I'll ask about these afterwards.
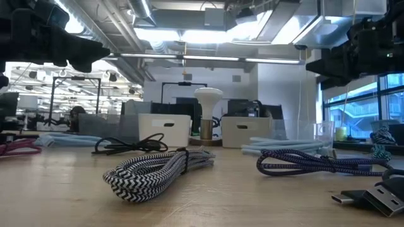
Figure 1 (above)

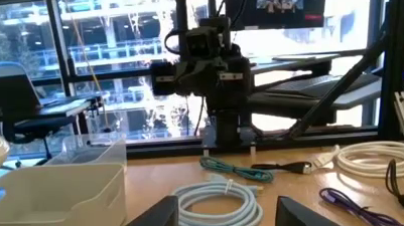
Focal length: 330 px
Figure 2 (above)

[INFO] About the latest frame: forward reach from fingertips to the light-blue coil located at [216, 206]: 0.367 m
